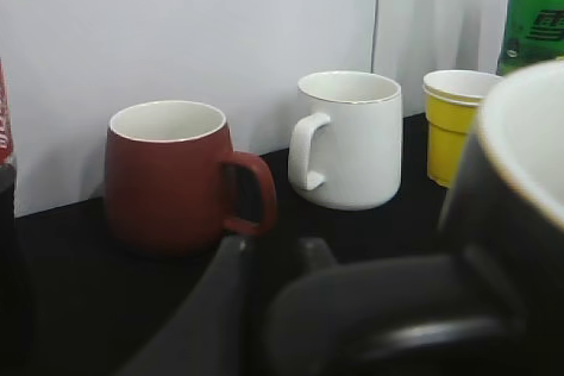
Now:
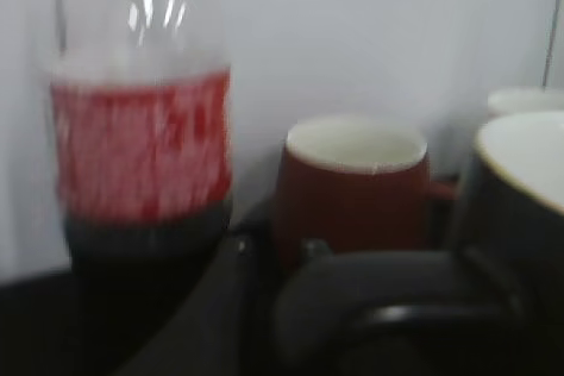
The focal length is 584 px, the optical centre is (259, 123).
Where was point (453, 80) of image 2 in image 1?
[286, 62]
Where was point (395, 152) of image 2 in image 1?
[209, 126]
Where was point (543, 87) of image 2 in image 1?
[371, 66]
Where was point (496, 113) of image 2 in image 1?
[307, 88]
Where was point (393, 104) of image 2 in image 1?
[230, 84]
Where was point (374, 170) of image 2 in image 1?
[174, 141]
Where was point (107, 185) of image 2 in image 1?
out of view
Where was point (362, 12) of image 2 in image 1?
[192, 4]
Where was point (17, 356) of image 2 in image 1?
out of view
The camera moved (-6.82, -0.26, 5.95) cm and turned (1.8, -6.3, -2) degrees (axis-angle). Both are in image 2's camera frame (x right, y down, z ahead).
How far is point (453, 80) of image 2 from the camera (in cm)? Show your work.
In image 1: (286, 62)
Lens distortion: small
Corrected for the turn = (286, 62) rotated by (-1.8, 6.3, 2) degrees = (353, 82)
Shift in x = 353 - 453 = -100 px
Pixels from centre = 353 - 259 = 94 px
Depth = (focal length · move right - pixels from centre · move ahead) / shift = (584 · (-6.82) - 94 · 5.95) / (-100) = (-3982.88 - 559.3) / (-100) = -4542.18 / (-100) = 45.4 cm
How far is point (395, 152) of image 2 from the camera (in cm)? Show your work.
In image 1: (209, 126)
Lens distortion: small
Corrected for the turn = (209, 126) rotated by (-1.8, 6.3, 2) degrees = (273, 144)
Shift in x = 273 - 395 = -122 px
Pixels from centre = 273 - 259 = 14 px
Depth = (focal length · move right - pixels from centre · move ahead) / shift = (584 · (-6.82) - 14 · 5.95) / (-122) = (-3982.88 - 83.3) / (-122) = -4066.18 / (-122) = 33.3 cm
